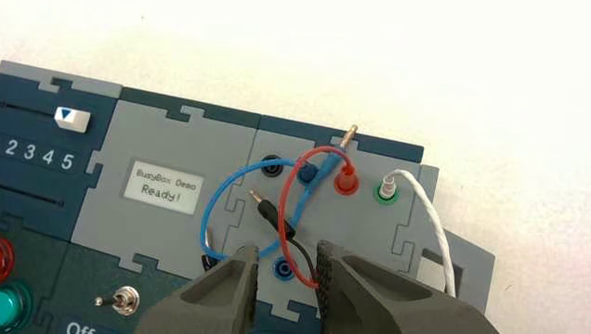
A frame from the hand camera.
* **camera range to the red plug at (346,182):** 229 millimeters
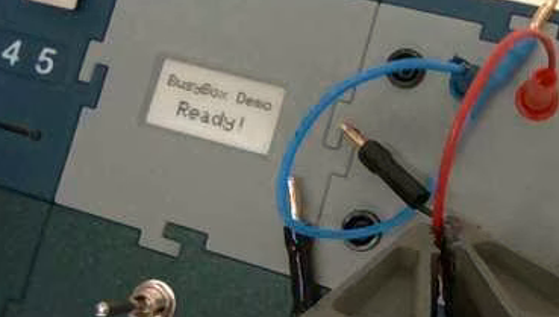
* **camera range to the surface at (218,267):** 232 millimeters
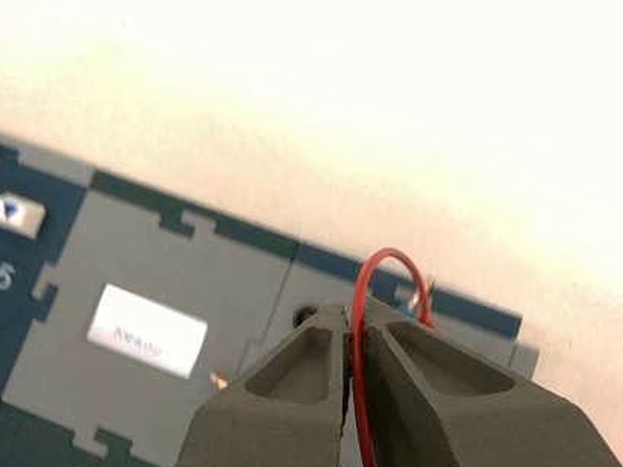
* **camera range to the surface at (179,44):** 389 millimeters
